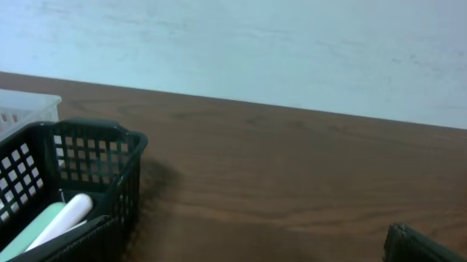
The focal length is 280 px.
* **the white perforated plastic basket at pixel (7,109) fingertip range:** 0.387 m
